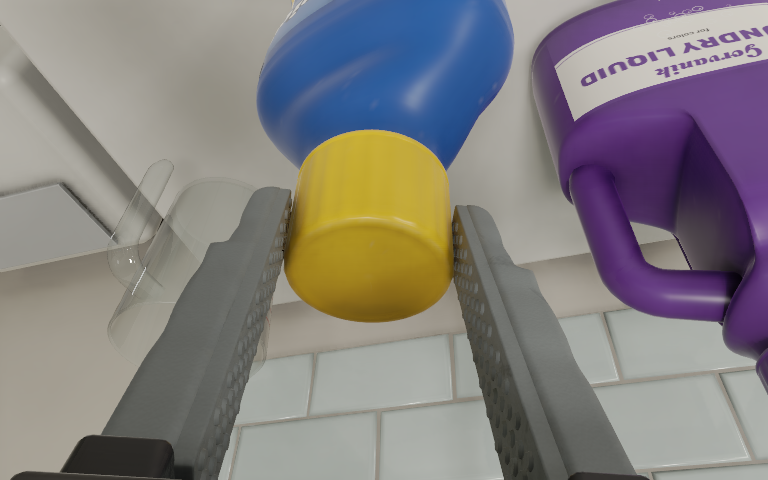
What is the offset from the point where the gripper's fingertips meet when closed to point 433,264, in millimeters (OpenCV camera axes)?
(18, 13, -19)

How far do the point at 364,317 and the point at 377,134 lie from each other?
56mm

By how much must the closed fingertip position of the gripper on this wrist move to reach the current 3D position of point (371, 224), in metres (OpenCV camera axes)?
(0.001, 0.002, -0.031)

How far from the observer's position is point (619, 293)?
0.262 m

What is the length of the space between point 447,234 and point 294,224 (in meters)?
0.042

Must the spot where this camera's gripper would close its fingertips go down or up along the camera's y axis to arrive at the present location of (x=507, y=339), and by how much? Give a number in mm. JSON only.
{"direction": "down", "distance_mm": 25}

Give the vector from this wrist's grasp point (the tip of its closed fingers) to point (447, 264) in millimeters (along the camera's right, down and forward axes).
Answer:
(21, 13, -20)

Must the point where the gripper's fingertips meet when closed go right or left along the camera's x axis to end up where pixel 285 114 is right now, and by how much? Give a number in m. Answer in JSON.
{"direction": "left", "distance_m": 0.033}

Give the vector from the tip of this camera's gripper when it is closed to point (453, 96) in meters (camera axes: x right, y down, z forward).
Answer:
(0.027, -0.042, 0.014)

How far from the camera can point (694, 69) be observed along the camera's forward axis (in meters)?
0.287

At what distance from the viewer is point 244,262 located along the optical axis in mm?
121

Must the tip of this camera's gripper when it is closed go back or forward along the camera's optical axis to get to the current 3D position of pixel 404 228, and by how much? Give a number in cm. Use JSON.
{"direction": "back", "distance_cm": 3.0}

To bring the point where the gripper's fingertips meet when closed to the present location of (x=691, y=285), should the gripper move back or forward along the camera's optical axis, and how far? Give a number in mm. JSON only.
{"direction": "forward", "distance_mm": 77}

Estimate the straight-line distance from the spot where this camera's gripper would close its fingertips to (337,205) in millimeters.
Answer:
29

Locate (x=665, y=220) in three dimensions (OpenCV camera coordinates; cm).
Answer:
(16.7, -1.2, 32.2)

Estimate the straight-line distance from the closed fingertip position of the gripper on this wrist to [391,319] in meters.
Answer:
0.031

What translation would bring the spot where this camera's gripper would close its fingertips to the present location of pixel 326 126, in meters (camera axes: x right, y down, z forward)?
(-0.015, -0.030, 0.005)

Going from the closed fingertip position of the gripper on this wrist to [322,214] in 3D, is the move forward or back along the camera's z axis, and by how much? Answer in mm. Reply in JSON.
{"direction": "back", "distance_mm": 28}

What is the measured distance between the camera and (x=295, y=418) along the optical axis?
55.6 centimetres

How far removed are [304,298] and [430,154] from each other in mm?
58
